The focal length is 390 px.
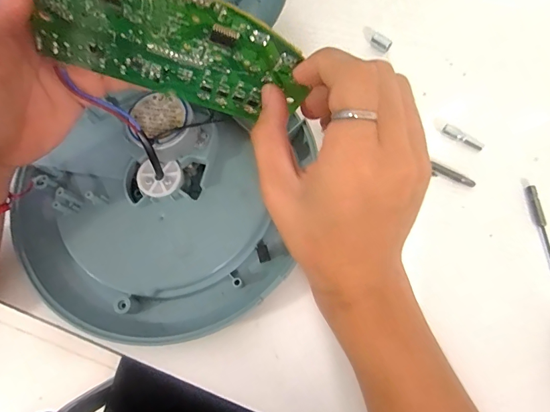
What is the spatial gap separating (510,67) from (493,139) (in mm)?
74

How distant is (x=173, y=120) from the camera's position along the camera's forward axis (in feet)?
0.938

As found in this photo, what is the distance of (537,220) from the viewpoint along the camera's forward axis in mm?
295

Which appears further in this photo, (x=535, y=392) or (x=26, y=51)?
(x=535, y=392)

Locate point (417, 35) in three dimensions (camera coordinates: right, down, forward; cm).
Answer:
(13.1, -15.7, 35.8)

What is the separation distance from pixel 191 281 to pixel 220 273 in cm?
2.1

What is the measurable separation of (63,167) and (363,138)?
0.254 meters

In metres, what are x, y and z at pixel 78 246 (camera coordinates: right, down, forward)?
(-0.148, 0.031, 0.302)

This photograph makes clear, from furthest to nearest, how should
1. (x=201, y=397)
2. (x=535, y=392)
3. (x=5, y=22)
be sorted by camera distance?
1. (x=201, y=397)
2. (x=535, y=392)
3. (x=5, y=22)

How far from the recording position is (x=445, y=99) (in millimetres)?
336

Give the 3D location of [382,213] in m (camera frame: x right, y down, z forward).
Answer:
(0.053, 0.004, 0.190)

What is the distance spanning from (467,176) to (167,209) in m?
0.239

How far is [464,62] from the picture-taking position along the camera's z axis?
34.3 centimetres

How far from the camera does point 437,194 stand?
1.020 feet

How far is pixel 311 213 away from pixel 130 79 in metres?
0.133

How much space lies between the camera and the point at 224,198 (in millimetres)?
303

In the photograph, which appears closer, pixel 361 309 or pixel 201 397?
pixel 361 309

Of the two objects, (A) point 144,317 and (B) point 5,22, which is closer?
(B) point 5,22

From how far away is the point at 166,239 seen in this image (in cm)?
30.0

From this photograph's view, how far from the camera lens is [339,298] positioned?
21.9 centimetres

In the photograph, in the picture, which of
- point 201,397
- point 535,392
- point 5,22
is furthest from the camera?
point 201,397

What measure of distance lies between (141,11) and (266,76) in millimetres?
70

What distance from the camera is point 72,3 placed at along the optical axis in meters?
0.185
